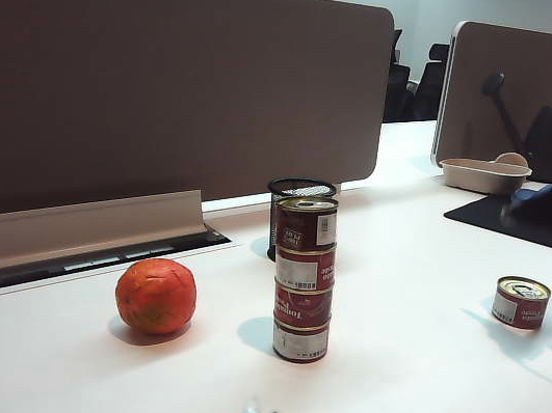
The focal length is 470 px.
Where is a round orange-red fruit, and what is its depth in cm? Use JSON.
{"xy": [155, 293], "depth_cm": 42.1}
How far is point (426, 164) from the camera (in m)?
1.278
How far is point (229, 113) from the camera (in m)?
0.749
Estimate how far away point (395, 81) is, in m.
3.035
